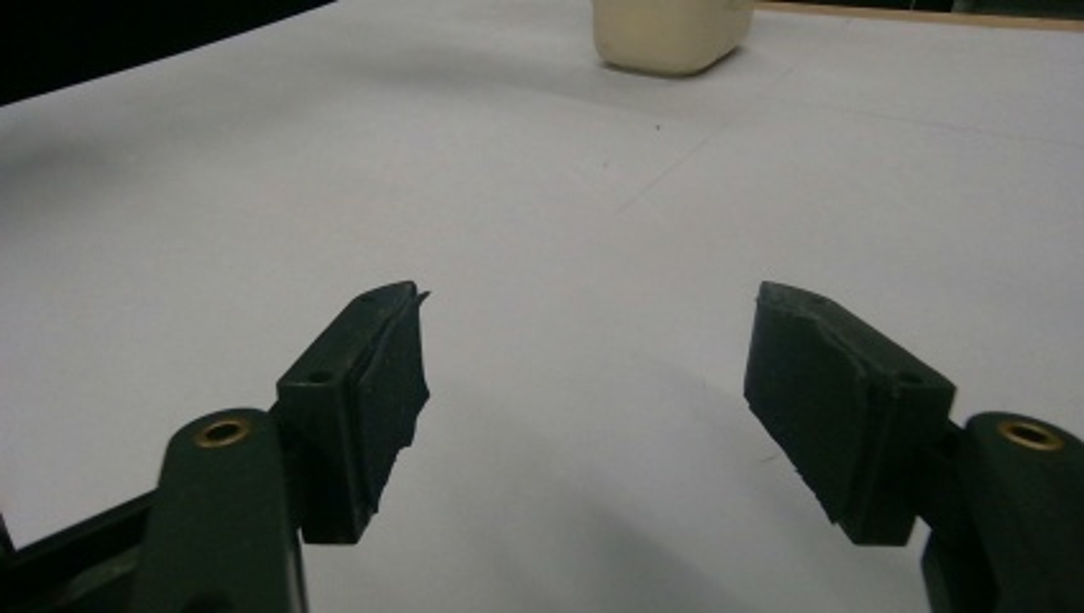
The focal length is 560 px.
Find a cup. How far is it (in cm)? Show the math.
Location: (671, 31)
Edges: (594, 38), (745, 38)
Apparent span = 745 - 594 = 151 px
Real span ≈ 9.1 cm
Distance from the camera = focal length · real span / apparent span = 560 · 9.1 / 151 = 33.7 cm
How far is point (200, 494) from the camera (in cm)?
5.6
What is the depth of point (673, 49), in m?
0.313
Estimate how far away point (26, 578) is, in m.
0.059
